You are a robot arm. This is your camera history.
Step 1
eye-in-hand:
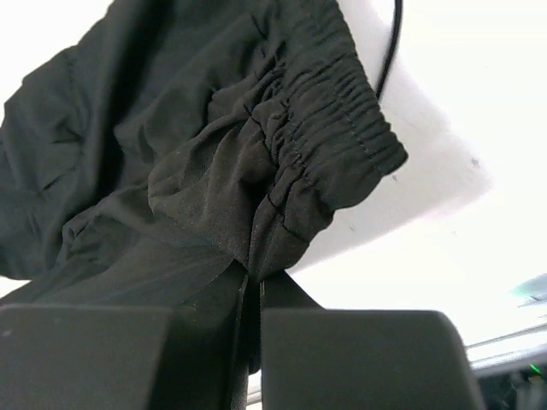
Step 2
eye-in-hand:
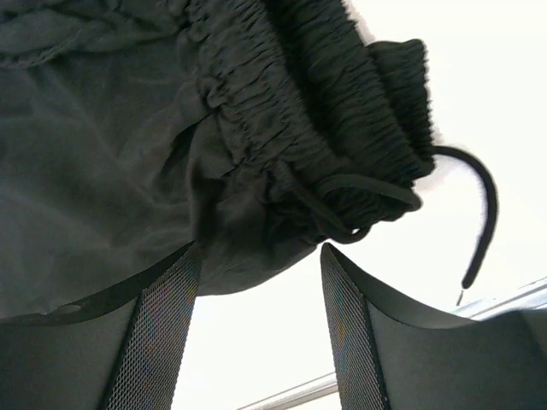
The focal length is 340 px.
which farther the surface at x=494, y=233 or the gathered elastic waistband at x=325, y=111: surface at x=494, y=233
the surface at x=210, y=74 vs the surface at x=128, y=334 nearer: surface at x=128, y=334
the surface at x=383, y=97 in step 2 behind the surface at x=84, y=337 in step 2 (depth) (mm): 77
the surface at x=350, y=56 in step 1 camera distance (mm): 152
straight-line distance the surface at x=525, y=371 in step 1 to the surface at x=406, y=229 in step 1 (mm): 124
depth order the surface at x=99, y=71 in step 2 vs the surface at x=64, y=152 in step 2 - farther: surface at x=64, y=152 in step 2
